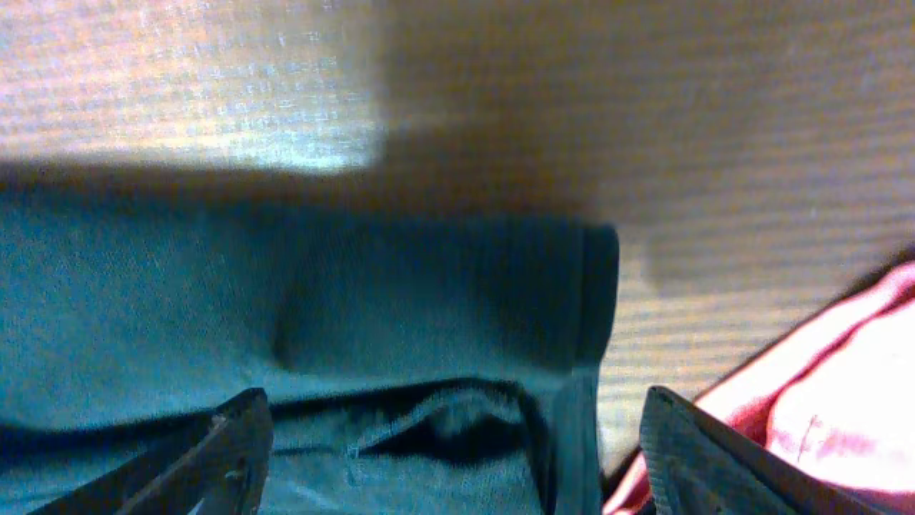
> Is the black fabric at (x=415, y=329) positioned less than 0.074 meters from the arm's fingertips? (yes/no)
yes
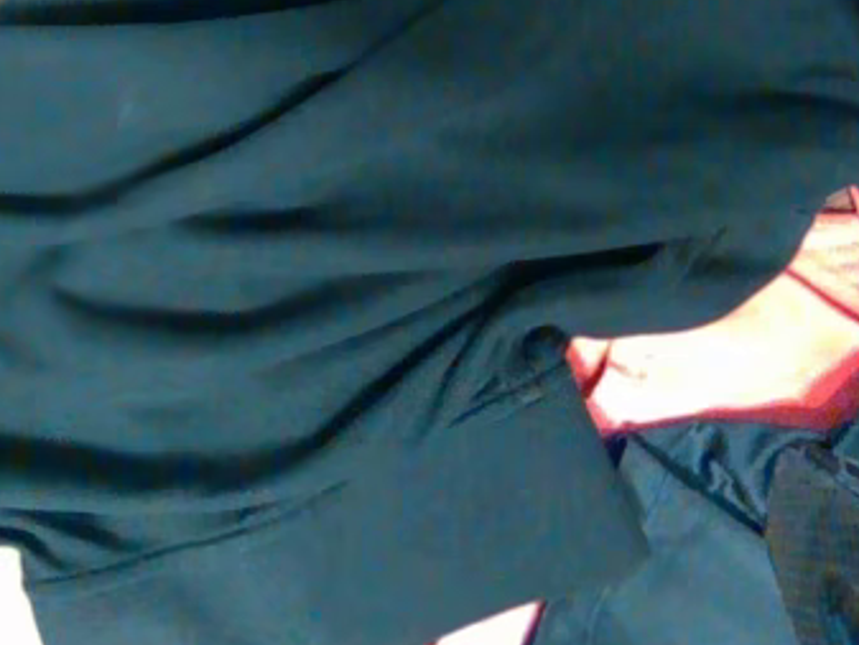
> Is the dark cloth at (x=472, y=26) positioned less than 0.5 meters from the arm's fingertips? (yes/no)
yes
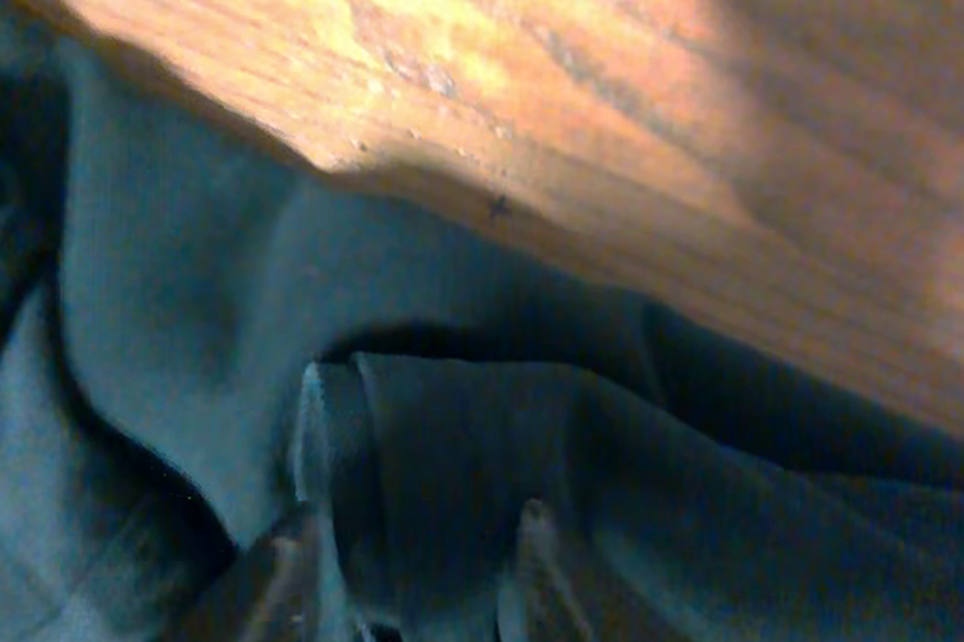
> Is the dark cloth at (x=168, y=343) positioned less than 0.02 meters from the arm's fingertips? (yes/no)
no
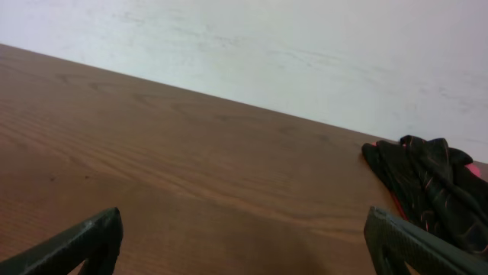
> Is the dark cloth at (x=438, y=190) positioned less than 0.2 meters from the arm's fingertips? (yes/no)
no
